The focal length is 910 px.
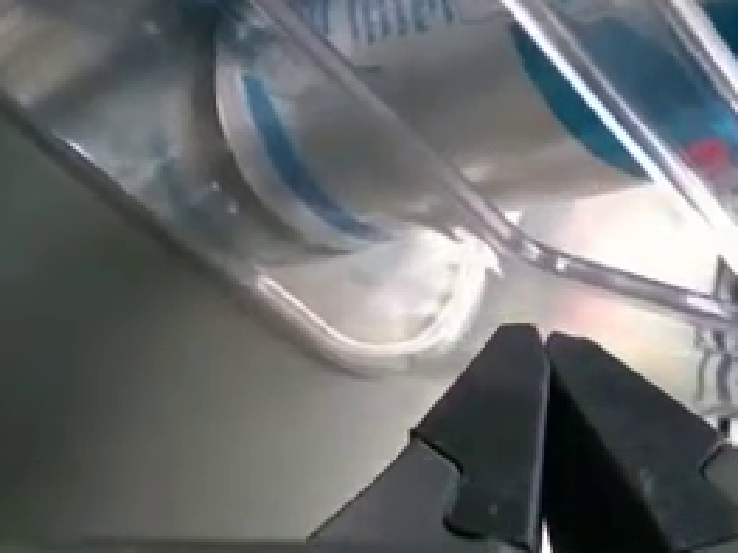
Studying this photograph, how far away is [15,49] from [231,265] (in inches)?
1.90

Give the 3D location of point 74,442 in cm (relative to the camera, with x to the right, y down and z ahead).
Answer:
(-4.3, 2.4, 13.9)

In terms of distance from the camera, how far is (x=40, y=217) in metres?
0.139

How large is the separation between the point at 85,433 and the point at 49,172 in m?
0.039

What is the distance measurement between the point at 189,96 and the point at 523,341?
8.4cm

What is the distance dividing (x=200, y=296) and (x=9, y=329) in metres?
0.031

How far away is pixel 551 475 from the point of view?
8.8 centimetres

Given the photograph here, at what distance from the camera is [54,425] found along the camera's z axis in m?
0.137

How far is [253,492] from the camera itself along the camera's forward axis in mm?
157

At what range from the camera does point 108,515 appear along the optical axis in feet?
0.461

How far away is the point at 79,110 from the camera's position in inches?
5.70

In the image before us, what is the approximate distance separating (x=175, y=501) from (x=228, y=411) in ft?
0.054

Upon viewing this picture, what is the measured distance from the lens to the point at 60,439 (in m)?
0.137

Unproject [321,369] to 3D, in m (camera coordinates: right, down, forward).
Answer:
(-0.008, 0.017, 0.169)

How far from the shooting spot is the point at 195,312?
0.504 feet

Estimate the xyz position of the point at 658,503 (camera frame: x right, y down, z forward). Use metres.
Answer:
(0.020, 0.016, 0.063)

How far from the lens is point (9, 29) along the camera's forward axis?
0.454 feet
